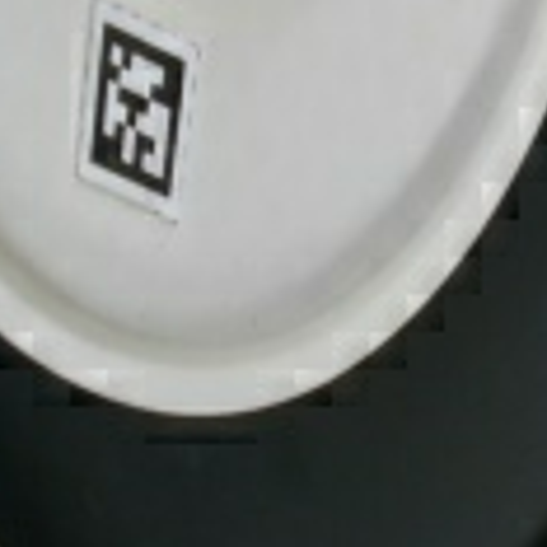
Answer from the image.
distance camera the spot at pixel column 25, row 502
20.4 cm
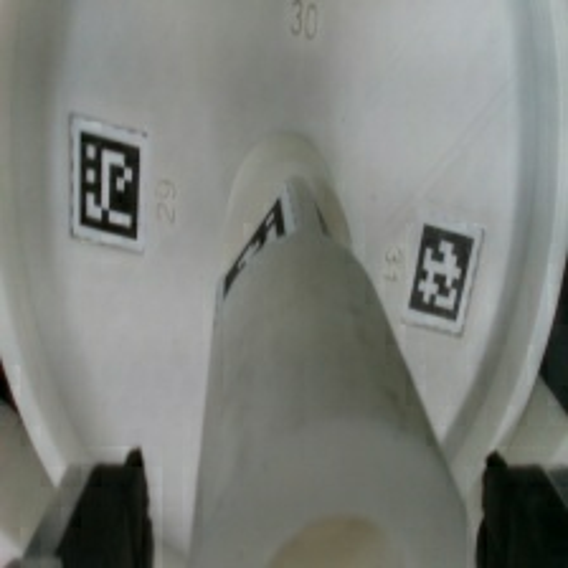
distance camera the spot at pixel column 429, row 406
16.2 cm
